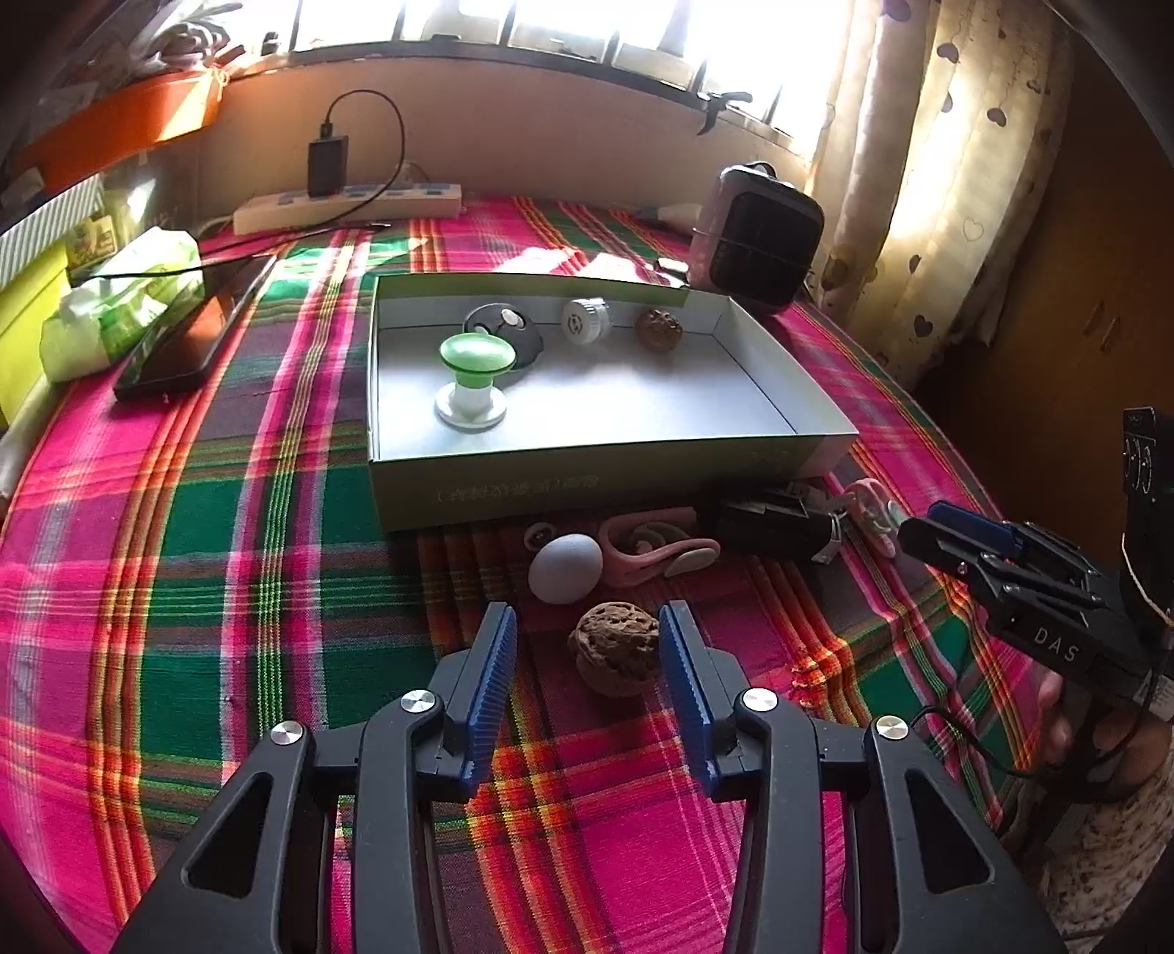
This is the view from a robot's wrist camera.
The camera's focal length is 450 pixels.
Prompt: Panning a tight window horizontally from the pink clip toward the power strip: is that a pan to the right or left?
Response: left

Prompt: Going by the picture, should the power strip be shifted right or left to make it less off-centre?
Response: right

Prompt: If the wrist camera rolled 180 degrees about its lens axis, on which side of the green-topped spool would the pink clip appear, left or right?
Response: left

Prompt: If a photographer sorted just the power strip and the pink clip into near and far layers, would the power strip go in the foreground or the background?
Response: the background

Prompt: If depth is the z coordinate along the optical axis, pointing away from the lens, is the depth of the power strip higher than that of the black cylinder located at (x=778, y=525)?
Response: yes

